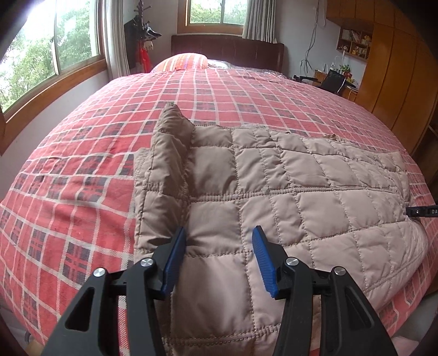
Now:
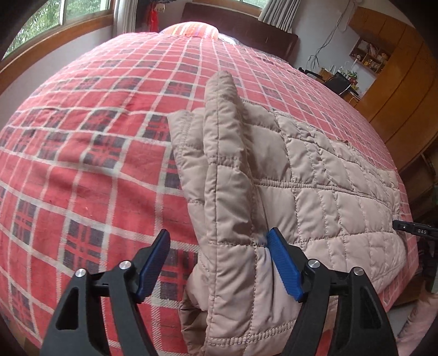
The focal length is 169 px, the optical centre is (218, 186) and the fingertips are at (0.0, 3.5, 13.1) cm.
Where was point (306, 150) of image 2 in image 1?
[260, 157]
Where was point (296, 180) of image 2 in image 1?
[241, 191]
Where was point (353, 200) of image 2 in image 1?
[326, 197]
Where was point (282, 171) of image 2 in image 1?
[223, 185]
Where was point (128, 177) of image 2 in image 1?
[107, 207]
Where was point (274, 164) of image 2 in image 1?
[214, 180]
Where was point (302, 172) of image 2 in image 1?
[249, 181]
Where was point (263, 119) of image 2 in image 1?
[211, 138]
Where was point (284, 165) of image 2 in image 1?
[225, 178]
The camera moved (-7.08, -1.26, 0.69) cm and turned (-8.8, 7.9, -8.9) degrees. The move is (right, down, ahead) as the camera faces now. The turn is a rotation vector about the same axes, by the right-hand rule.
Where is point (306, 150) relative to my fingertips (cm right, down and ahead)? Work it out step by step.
In image 1: (260, 157)
Lens distortion: too large to triangulate
Estimated depth ≈ 16.5 cm
Right of the camera ≈ 9.7 cm
Down from the camera ≈ -4.0 cm
Offset = (right, down, depth) - fingertips = (9.7, -4.0, 16.5) - (0.0, 3.5, 13.1) = (9.7, -7.5, 3.4) cm
Between the fingers? no
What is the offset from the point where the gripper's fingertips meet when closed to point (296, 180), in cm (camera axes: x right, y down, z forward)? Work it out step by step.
In image 1: (241, 191)
Lens distortion: too large to triangulate
Estimated depth ≈ 14.2 cm
Right of the camera ≈ 7.1 cm
Down from the camera ≈ -0.5 cm
Offset = (right, down, depth) - fingertips = (7.1, -0.5, 14.2) - (0.0, 3.5, 13.1) = (7.1, -4.0, 1.1) cm
Between the fingers? no
